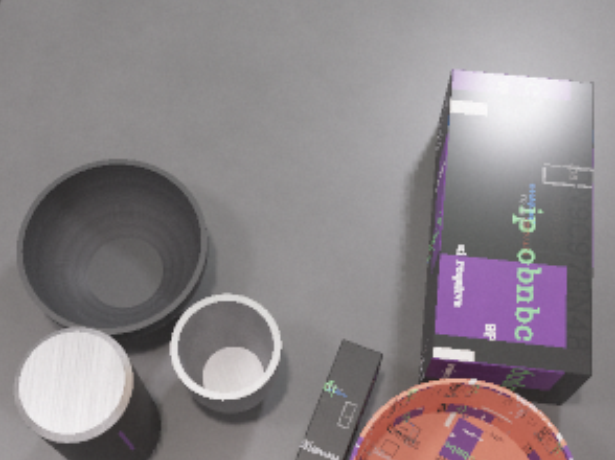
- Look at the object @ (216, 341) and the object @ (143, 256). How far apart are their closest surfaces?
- 0.012 meters
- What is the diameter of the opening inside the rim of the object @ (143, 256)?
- 0.117 meters
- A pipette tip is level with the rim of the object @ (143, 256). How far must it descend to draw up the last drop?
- 0.051 meters
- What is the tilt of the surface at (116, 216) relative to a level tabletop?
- 39 degrees
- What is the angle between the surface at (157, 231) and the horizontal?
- 36 degrees
